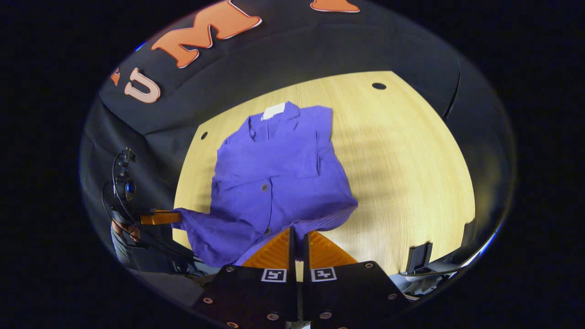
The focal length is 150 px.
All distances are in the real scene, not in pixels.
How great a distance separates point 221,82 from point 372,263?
698 mm

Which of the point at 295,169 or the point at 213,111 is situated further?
the point at 213,111

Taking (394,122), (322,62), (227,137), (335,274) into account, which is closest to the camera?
(335,274)

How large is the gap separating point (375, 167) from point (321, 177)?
12.2 cm

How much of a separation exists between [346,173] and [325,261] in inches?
9.72

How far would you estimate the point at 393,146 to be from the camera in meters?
0.28

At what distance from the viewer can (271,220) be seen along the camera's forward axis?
0.30 metres

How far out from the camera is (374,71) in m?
0.41

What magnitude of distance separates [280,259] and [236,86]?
2.185ft

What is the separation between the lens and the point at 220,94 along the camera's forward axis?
522mm

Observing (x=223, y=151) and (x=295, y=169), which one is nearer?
(x=295, y=169)

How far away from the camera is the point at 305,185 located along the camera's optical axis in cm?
31.5

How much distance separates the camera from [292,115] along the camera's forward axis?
43.4 centimetres

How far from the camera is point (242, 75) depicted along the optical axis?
0.44 m

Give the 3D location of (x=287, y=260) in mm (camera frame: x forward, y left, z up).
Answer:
(87, 4, -74)

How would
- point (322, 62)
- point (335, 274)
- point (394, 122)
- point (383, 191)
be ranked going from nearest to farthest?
1. point (335, 274)
2. point (383, 191)
3. point (394, 122)
4. point (322, 62)

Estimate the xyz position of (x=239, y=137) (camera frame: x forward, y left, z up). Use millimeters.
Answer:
(488, 191, 126)

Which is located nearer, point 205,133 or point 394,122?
point 394,122

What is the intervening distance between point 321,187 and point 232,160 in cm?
28.8

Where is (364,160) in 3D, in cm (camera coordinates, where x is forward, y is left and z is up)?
(30.0, -15.6, 2.1)

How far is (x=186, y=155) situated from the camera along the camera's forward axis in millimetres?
656

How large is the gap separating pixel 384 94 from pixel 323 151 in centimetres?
32.6

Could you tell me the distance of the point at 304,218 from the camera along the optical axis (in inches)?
11.04
